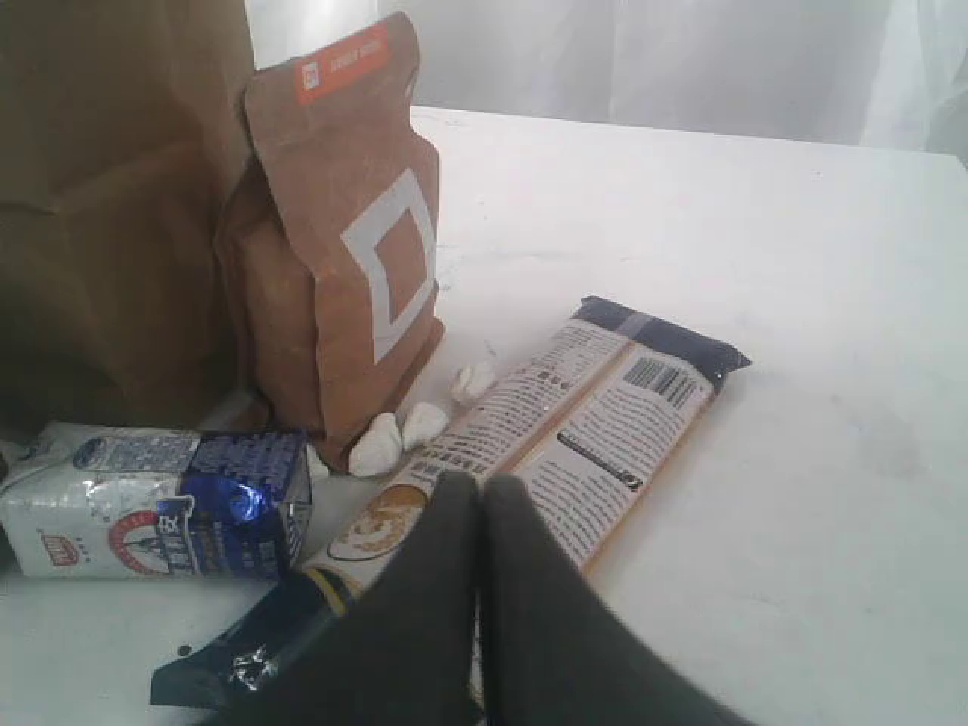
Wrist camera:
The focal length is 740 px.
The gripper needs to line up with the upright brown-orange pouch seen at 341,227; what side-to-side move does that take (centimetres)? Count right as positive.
-5.4
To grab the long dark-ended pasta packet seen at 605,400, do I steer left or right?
right
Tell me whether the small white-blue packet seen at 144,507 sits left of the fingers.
yes
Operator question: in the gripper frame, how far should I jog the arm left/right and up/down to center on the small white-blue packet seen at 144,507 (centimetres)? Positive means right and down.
[-12.0, 8.2]
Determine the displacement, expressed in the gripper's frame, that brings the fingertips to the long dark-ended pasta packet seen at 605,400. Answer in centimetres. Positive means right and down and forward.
[6.3, 8.6, 22.6]
